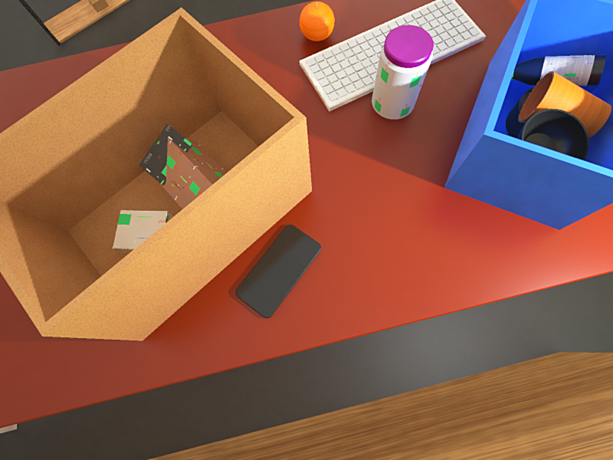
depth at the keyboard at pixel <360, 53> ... 72.8 centimeters
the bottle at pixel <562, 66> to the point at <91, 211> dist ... 85.2 centimeters
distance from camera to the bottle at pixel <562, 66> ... 59.9 centimeters
